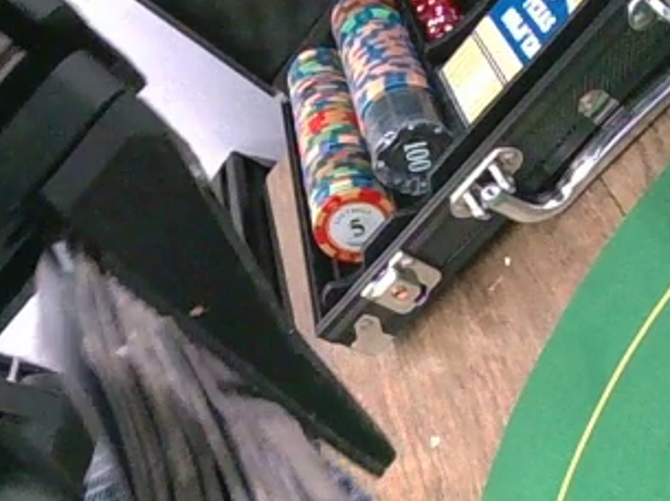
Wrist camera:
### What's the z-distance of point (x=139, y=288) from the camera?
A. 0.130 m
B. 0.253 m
A

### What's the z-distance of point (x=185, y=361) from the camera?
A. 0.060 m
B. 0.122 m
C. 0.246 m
B

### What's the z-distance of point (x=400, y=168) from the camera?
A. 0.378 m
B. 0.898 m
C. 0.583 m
A

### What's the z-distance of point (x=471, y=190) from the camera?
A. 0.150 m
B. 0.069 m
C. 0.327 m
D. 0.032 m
C

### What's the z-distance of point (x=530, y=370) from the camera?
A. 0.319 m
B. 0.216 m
A

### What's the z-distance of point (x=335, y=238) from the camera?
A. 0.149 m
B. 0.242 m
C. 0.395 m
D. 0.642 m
C

